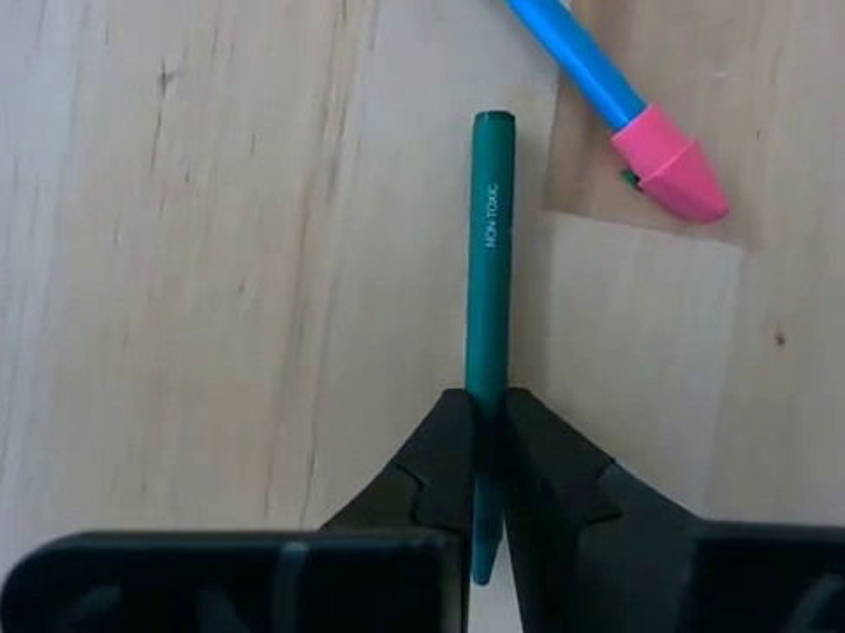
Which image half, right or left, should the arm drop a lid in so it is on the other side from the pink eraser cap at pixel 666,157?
left

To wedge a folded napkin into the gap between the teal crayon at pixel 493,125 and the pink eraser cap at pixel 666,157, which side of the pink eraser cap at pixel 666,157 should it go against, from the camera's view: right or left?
left

